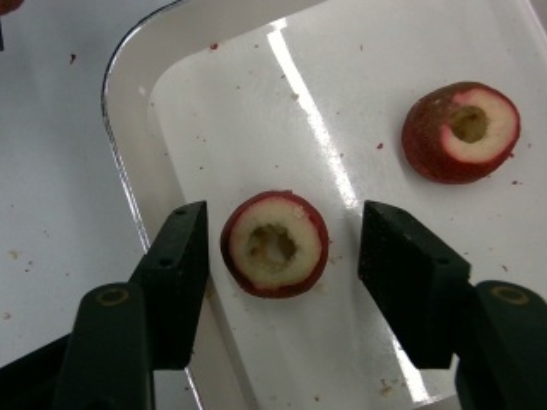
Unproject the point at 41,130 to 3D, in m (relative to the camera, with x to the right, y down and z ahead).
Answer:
(-0.084, -0.027, 0.130)

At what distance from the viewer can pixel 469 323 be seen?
2.50 inches

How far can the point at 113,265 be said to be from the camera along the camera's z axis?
0.408 feet

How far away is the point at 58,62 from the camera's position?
0.433ft

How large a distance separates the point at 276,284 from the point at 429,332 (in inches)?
1.63

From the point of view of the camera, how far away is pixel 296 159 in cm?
12.3

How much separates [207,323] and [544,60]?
13.7 centimetres

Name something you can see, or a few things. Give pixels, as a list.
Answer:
- cored fruit ring (276,245)

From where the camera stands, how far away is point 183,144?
4.93 inches

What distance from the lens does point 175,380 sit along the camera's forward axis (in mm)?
120

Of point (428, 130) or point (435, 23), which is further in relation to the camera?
point (435, 23)

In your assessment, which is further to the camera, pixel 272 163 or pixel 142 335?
pixel 272 163

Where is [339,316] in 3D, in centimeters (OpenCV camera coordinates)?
(2.0, 3.5, 11.8)

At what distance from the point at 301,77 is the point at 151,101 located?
52 millimetres

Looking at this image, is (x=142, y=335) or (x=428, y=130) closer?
(x=142, y=335)

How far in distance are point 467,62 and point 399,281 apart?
86 mm

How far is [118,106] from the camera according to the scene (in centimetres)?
11.5

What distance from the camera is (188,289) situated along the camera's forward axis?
0.075m
